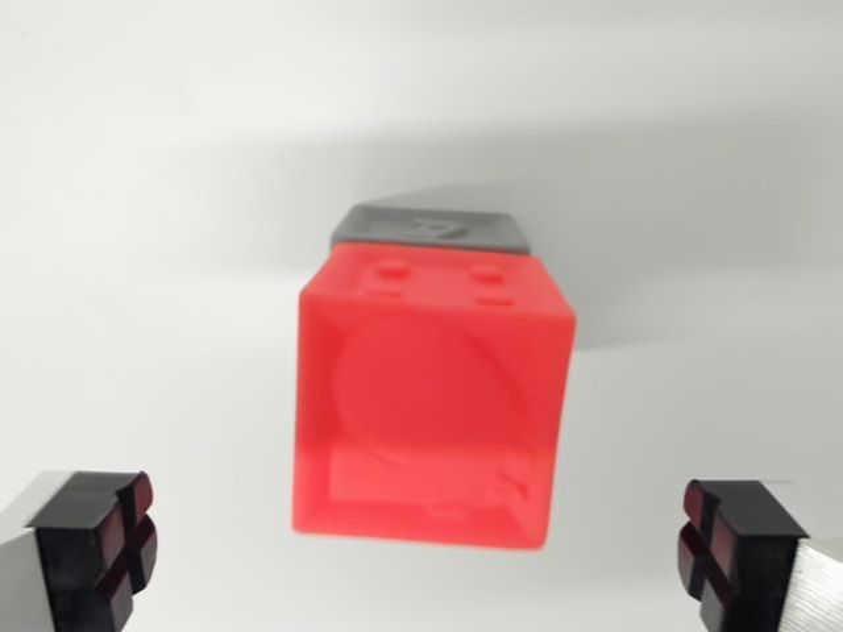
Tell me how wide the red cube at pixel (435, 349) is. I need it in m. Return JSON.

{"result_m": 0.054}

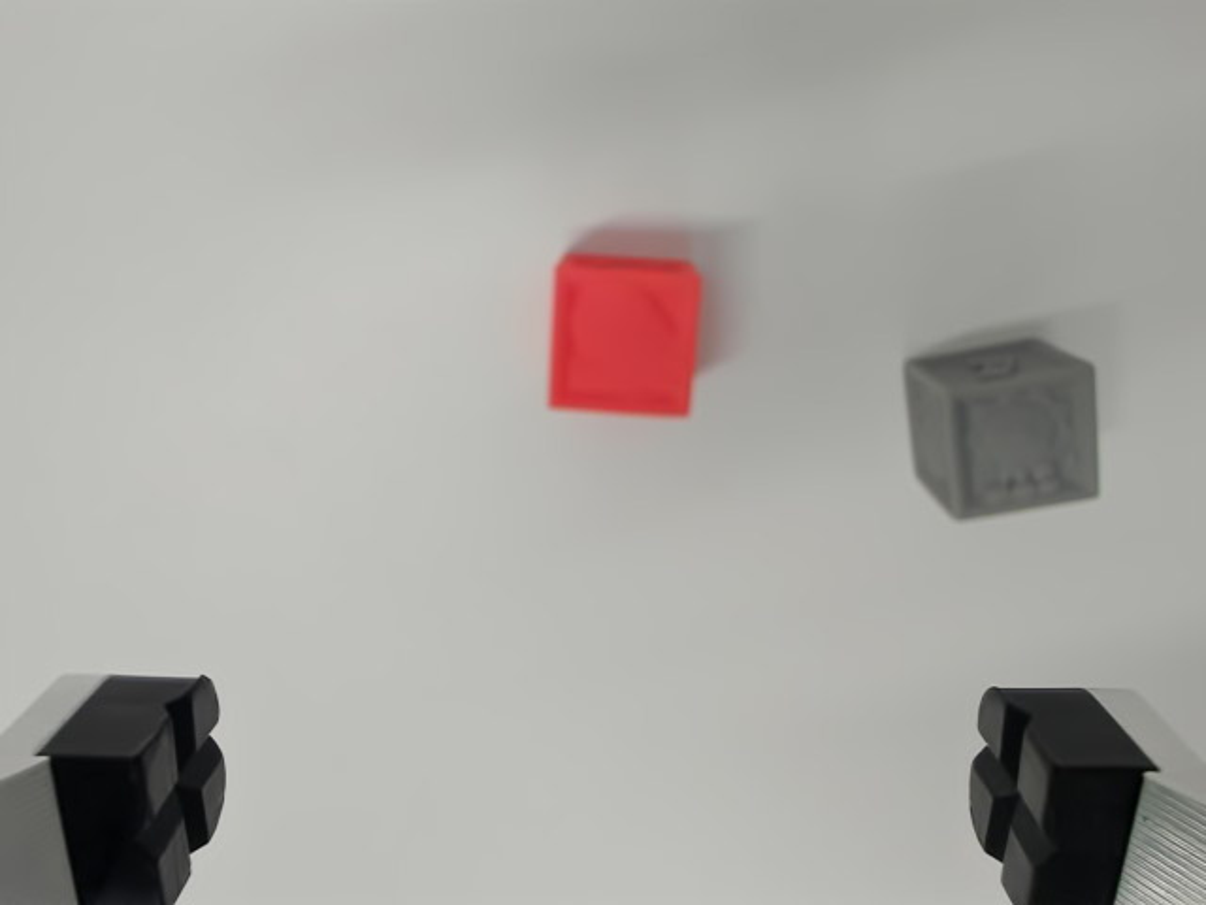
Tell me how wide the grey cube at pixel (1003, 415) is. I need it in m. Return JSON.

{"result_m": 0.071}

